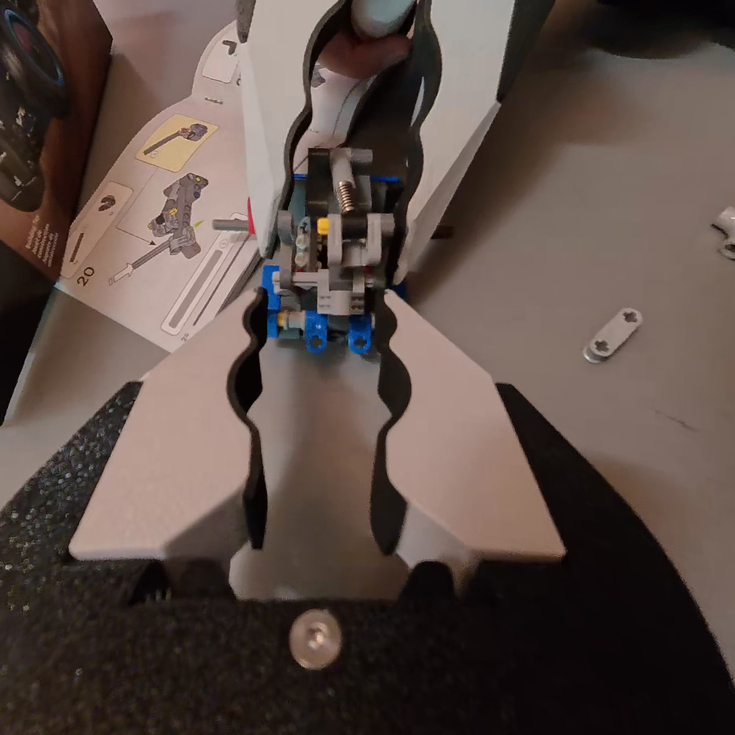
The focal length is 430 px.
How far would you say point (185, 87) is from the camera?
23.8 cm

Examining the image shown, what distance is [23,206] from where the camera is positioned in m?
0.170

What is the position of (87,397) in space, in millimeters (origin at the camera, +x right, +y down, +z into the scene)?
(-119, 12, 171)

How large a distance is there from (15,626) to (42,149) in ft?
0.708

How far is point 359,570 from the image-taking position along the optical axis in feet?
0.481

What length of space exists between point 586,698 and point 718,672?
0.019 metres

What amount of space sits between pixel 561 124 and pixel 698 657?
22.0cm

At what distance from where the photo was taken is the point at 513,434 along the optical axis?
0.287 ft

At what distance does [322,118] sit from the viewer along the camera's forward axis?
213 millimetres

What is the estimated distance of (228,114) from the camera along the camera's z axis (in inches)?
8.75

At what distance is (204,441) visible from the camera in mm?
79

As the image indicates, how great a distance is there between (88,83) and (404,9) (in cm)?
18.8

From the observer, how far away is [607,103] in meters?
0.214

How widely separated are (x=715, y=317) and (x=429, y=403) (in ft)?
0.464

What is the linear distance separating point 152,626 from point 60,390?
0.534 feet

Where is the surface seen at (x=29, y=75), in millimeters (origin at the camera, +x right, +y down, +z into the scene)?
(-156, -135, 175)

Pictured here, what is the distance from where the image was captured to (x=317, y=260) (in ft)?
0.471

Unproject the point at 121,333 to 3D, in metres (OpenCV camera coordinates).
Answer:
(-0.110, -0.016, 0.181)
